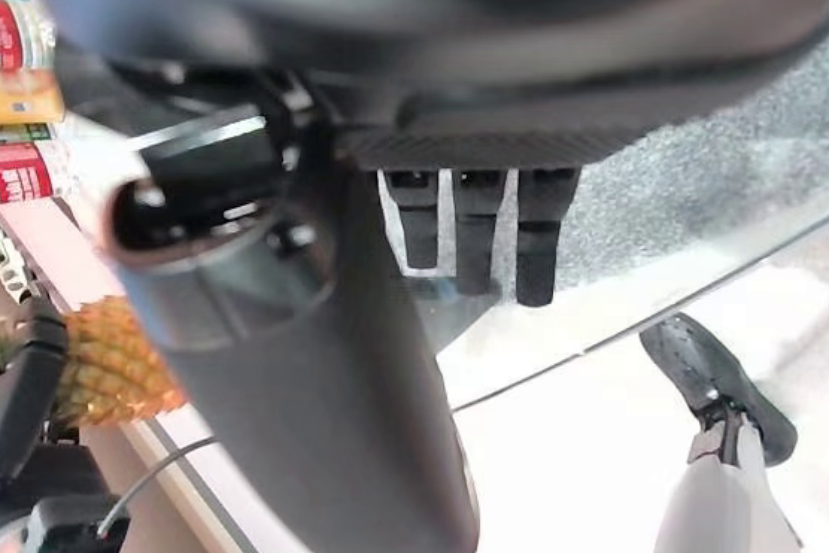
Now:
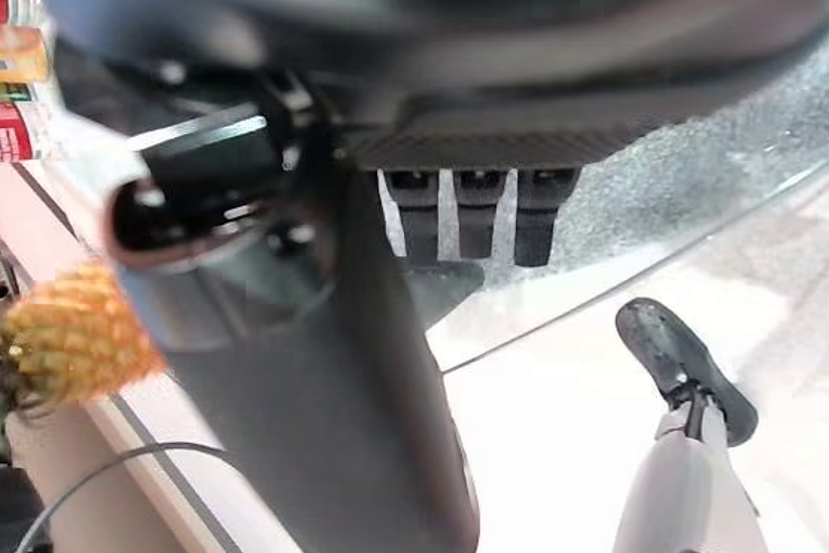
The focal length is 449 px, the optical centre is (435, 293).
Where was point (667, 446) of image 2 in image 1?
[701, 473]
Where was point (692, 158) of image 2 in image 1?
[713, 164]
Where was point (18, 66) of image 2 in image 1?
[36, 106]
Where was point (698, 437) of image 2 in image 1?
[734, 462]
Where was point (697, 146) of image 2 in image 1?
[718, 151]
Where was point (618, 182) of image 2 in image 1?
[636, 191]
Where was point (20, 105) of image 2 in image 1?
[39, 144]
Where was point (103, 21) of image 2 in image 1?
on the gripper
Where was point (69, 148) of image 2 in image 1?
[88, 183]
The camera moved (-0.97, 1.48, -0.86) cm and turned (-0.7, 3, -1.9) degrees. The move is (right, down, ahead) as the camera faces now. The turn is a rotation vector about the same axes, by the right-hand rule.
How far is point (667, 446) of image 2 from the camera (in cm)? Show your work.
Same point in image 1: (701, 473)
Lens distortion: small
Without the rotation = (701, 473) rotated by (0.7, -3, 1.9) degrees = (663, 470)
Parallax in y = 470 - 446 = 24 px
Pixels from centre = 470 - 293 = 177 px
Depth = (focal length * move down - pixels from centre * move ahead) / parallax = (449 * 1.48 - 177 * (-0.86)) / 24 = (664.52 - (-152.22)) / 24 = 816.74 / 24 = 34.0 cm
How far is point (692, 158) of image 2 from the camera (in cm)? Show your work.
Same point in image 1: (713, 164)
Lens distortion: small
Without the rotation = (713, 164) rotated by (0.7, -3, 1.9) degrees = (686, 171)
Parallax in y = 171 - 158 = 13 px
Pixels from centre = 171 - 293 = -122 px
Depth = (focal length * move down - pixels from centre * move ahead) / parallax = (449 * 1.48 - (-122) * (-0.86)) / 13 = (664.52 - 104.92) / 13 = 559.6 / 13 = 43.0 cm
